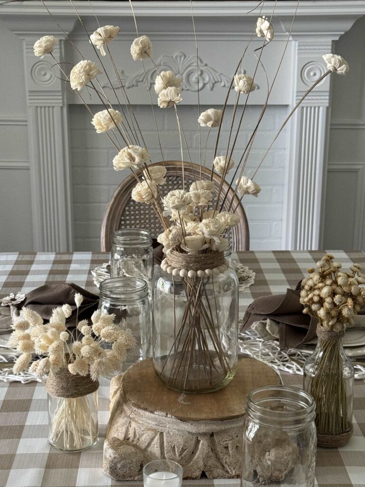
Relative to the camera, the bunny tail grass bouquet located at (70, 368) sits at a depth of 1.52 m.
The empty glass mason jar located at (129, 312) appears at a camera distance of 1.80 m.
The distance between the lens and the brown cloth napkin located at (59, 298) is 2.05 m.
